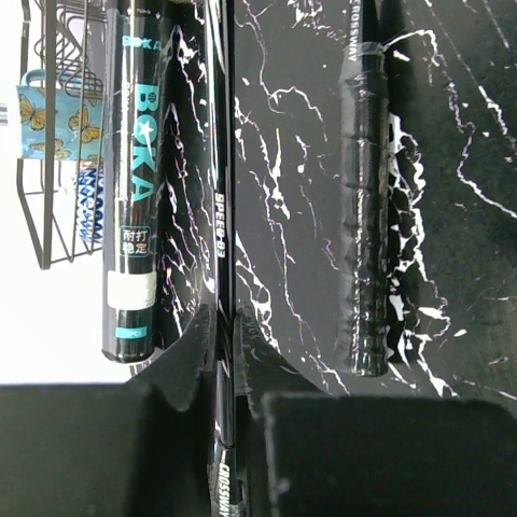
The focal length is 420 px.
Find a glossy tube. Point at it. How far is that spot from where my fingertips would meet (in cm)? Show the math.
Where the fingertips would meet: at (225, 317), depth ≈ 14.9 cm
Glossy tube: at (139, 26), depth ≈ 37.8 cm
Ahead = object depth − fingertip depth = 37.8 − 14.9 = 22.9 cm
Right of the fingertips ≈ -8.1 cm
Down from the fingertips ≈ -23.4 cm
Distance = √(ahead² + right² + down²) = √(22.9² + (-8.1)² + (-23.4)²) = 33.7 cm
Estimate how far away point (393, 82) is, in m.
0.22
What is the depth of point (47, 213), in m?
0.49
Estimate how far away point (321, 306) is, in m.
0.28
